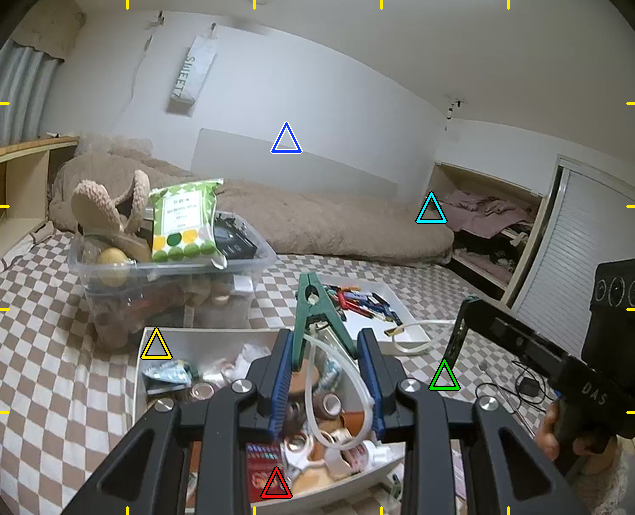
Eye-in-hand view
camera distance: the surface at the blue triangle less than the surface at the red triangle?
No.
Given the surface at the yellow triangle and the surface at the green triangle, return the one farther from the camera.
The surface at the green triangle.
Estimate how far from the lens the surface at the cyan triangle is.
Approx. 162.0 centimeters.
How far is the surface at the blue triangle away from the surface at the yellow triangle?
Approx. 107.8 centimeters.
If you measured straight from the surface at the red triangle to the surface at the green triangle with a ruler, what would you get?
Approx. 50.7 centimeters.
